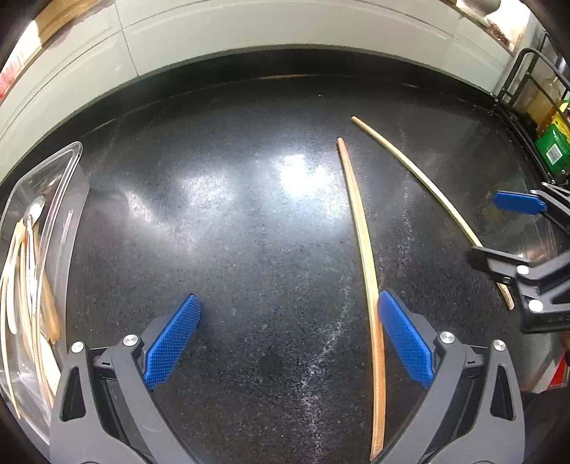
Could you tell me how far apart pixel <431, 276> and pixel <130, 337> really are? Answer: approx. 0.173 meters
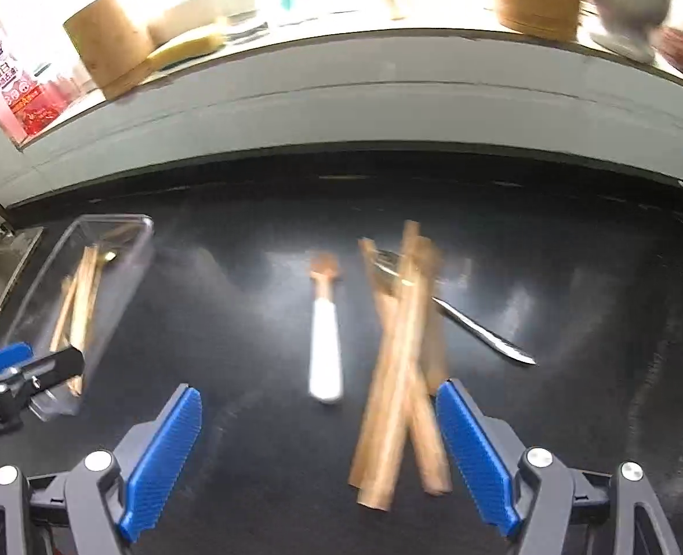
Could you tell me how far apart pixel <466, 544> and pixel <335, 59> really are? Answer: approx. 0.427 meters
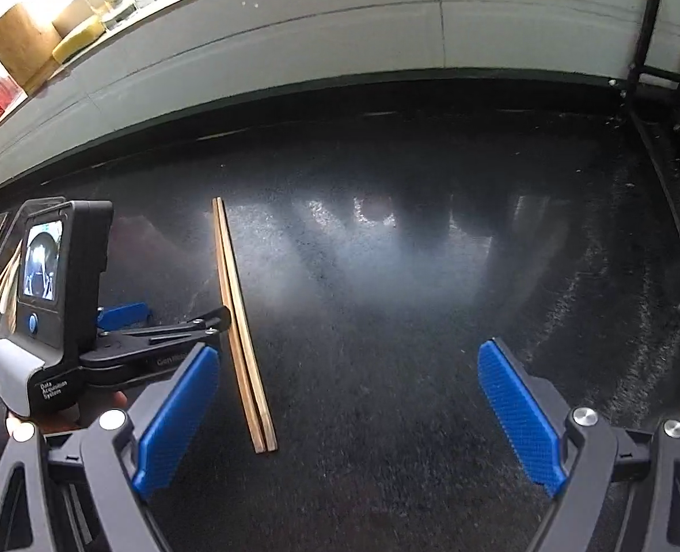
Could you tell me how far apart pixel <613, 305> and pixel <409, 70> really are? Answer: approx. 0.274 meters
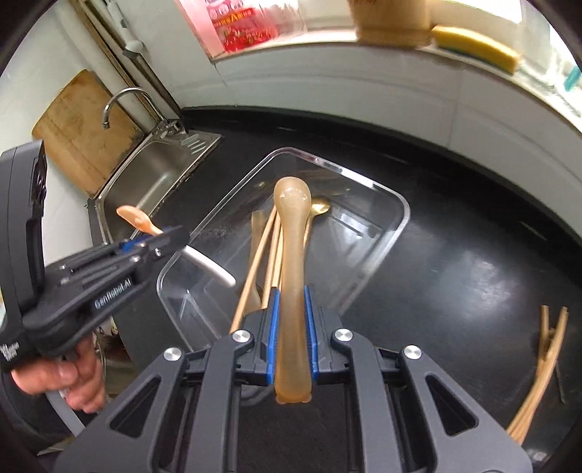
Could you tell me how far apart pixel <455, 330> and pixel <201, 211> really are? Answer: approx. 0.402 meters
